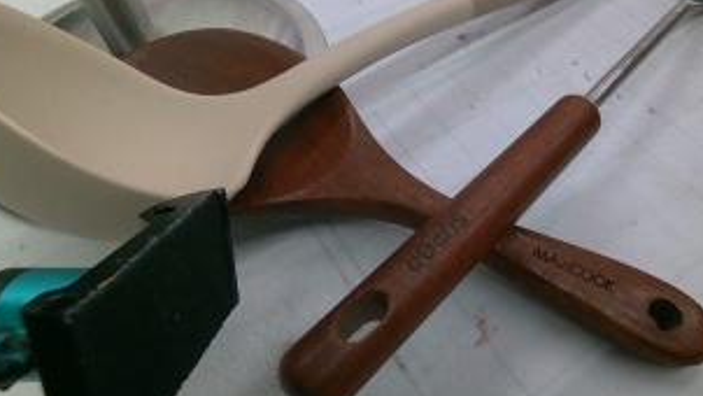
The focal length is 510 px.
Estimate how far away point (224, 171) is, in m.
0.150
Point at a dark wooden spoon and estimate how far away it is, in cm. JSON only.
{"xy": [327, 171], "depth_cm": 16.3}
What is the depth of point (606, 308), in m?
0.147
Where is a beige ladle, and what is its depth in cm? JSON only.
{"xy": [84, 143], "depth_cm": 14.1}
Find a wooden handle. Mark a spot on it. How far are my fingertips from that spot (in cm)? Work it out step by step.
Where the fingertips would meet: at (467, 215), depth: about 11.4 cm
Wooden handle: at (336, 357), depth: about 12.0 cm
Ahead = object depth - fingertip depth = 12.0 - 11.4 = 0.6 cm
Right of the fingertips: about -3.0 cm
Down from the fingertips: about 3.4 cm
Distance = sqrt(ahead^2 + right^2 + down^2) = sqrt(0.6^2 + (-3.0)^2 + 3.4^2) = 4.6 cm
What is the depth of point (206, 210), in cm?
8.7
